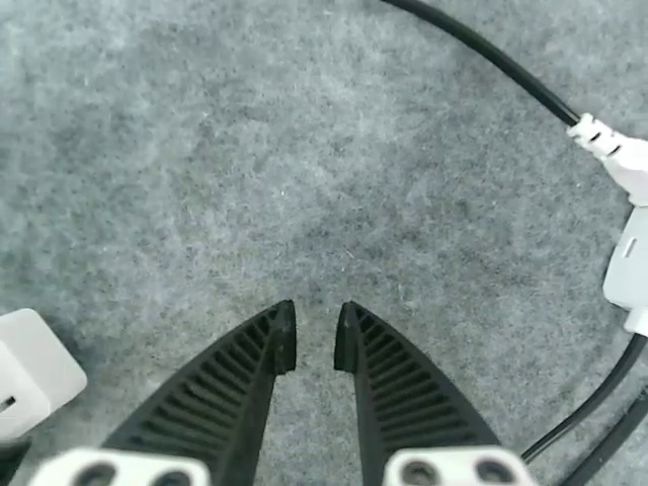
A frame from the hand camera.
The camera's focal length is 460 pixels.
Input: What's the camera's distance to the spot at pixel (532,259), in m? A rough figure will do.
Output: Around 0.16m.
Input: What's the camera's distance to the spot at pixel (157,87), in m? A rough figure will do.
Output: Around 0.15m.
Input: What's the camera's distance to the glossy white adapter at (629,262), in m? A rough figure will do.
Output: Around 0.15m.
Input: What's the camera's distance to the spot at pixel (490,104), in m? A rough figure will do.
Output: Around 0.16m.
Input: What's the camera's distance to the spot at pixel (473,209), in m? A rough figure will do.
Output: Around 0.16m.
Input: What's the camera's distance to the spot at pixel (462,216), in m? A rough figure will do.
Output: Around 0.16m.
